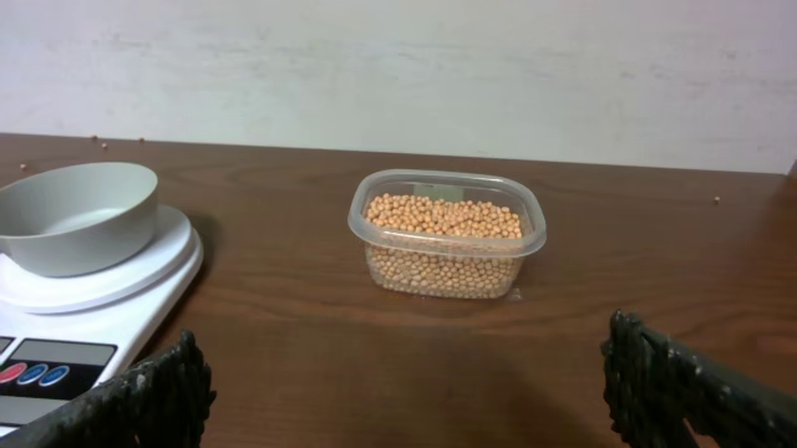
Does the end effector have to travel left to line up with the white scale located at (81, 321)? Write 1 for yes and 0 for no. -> 1
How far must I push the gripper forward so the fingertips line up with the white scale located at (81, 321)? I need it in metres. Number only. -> 0.155
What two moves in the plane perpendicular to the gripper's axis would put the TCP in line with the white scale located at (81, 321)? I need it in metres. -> left by 0.222, then down by 0.110
